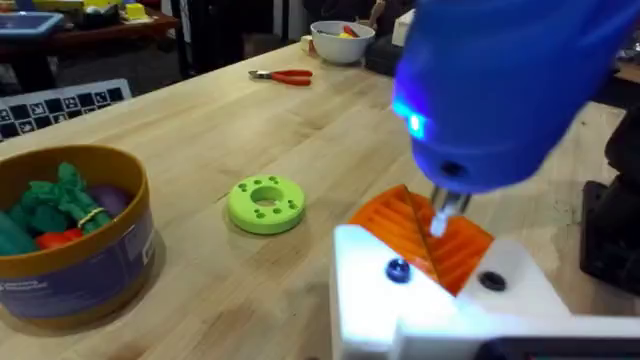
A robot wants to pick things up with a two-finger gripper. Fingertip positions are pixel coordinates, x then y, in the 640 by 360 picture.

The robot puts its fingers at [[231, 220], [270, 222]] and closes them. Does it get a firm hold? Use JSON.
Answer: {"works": false, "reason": "too_narrow"}

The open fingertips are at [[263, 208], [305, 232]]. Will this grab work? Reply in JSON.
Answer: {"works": true}

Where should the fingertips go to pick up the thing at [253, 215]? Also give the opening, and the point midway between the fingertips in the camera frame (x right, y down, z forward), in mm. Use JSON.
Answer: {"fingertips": [[223, 202], [283, 237]], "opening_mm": 90, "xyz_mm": [-72, 40, 404]}

